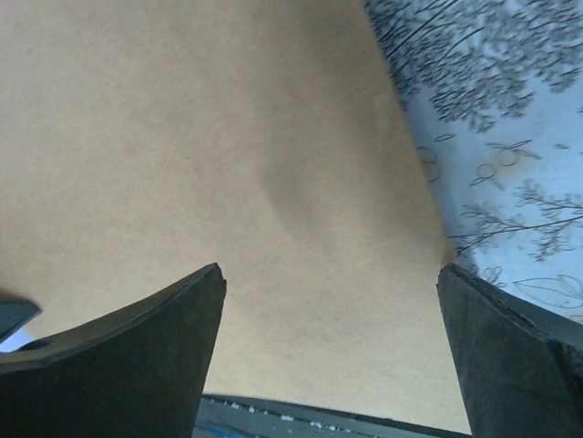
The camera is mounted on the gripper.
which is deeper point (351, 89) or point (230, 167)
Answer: point (230, 167)
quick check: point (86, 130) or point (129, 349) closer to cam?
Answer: point (129, 349)
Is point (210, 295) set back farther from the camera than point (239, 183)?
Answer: no
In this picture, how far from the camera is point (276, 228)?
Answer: about 19.9 cm
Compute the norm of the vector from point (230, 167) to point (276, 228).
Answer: about 3.7 cm
